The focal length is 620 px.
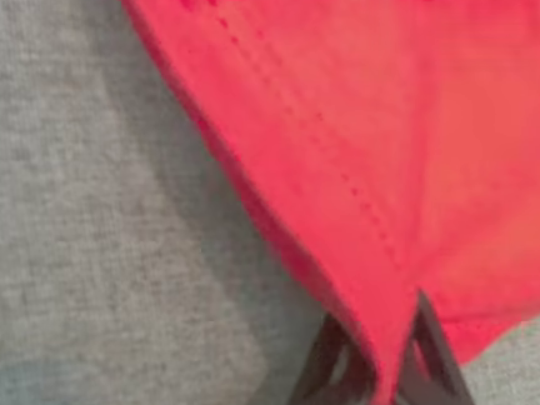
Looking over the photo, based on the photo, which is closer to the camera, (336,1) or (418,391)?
(418,391)

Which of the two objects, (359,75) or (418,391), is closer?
(418,391)

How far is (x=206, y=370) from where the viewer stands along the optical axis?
9.4 cm

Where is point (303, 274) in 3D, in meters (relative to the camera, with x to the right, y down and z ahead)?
(0.005, 0.011, 0.094)

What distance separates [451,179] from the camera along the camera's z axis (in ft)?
0.368

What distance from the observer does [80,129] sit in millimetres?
96

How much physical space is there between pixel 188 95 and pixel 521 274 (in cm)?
7.0

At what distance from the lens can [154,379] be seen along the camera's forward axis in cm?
9.1

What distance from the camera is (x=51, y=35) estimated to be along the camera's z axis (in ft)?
0.320

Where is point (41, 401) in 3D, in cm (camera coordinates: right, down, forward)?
(-3.1, 2.7, 8.5)

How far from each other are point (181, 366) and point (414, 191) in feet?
0.162

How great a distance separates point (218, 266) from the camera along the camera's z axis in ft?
0.320

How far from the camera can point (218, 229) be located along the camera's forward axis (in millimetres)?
99

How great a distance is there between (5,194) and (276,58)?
0.045m

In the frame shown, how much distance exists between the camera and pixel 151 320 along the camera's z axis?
93 mm

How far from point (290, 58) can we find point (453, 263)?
0.046 metres

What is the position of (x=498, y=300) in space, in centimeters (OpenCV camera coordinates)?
(4.4, 1.9, 11.1)

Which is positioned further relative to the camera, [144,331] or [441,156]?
[441,156]

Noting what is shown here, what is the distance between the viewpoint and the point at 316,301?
4.02 inches

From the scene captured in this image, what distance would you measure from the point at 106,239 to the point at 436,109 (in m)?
0.063
